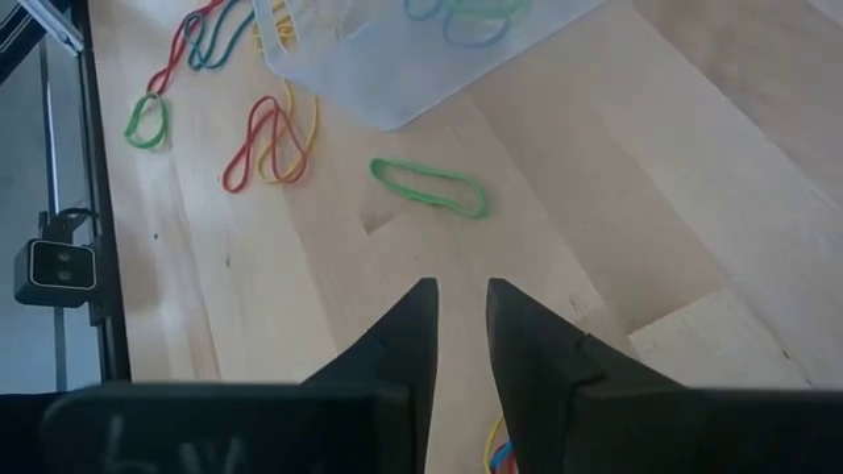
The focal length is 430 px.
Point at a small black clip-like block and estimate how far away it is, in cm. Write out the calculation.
Pixel: (54, 263)
Opposite edges: (54, 306), (57, 242)
Size in pixels = sqrt((57 - 54)^2 + (306 - 242)^2) = 64 px
Actual size ≈ 5.2 cm
Depth = focal length * actual size / size in pixels = 430 * 5.2 / 64 = 34.9 cm
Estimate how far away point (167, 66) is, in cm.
40.9
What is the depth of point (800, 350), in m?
0.158
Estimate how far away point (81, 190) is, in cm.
42.3
